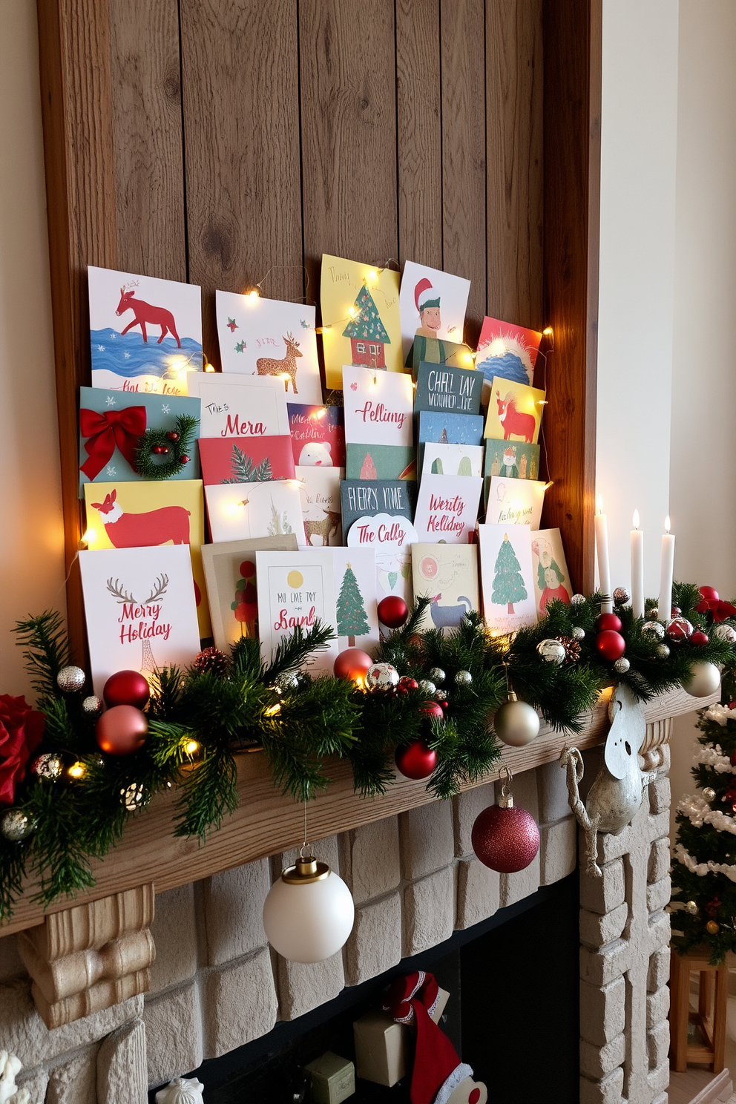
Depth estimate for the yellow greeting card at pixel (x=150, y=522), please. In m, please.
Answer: 1.19 m from the camera.
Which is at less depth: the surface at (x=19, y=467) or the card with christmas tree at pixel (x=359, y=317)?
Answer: The surface at (x=19, y=467) is closer.
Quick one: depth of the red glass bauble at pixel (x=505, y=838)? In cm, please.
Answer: The red glass bauble at pixel (x=505, y=838) sits about 137 cm away.
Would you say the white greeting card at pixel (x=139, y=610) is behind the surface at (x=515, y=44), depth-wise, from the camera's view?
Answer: No.
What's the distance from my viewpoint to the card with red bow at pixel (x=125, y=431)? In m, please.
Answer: I'd say 1.16 m.
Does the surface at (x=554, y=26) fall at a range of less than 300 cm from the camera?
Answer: Yes.
